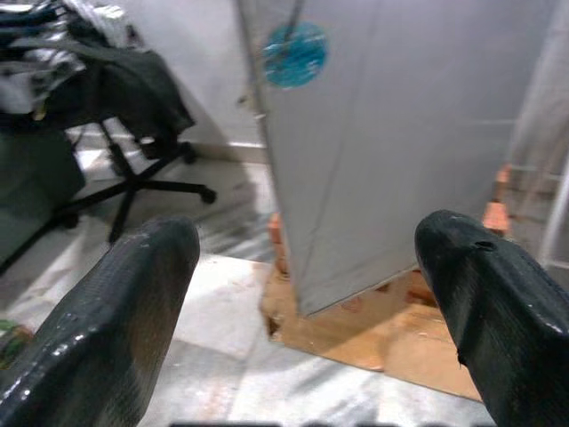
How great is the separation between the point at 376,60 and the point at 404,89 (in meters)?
0.069

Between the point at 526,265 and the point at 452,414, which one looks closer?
the point at 526,265

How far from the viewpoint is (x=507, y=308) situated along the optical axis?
6.4 centimetres

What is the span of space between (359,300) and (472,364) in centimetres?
89.1

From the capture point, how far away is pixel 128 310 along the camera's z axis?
62 millimetres

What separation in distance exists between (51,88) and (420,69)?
2.841 ft

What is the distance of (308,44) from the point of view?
357 mm

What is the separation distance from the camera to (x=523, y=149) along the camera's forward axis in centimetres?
105.7

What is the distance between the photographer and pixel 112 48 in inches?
39.39

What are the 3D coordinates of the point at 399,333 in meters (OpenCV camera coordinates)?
(0.270, 0.280, 0.862)

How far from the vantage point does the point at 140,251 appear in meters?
0.072

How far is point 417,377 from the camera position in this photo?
790mm

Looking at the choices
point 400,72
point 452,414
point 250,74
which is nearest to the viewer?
point 250,74

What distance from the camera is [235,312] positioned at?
3.195 feet

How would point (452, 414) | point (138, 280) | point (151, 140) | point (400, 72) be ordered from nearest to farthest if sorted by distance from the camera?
point (138, 280), point (400, 72), point (452, 414), point (151, 140)

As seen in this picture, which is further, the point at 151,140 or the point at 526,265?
the point at 151,140

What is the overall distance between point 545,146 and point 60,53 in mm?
1296

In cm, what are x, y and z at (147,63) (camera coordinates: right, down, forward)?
(-39.1, -42.8, 100.3)

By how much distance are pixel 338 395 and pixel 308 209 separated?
494 mm

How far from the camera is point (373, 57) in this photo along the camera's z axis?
1.344ft

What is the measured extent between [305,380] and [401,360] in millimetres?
223

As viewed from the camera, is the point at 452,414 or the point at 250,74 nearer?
the point at 250,74

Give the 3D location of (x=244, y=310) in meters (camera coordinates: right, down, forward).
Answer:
(-0.115, 0.255, 0.972)
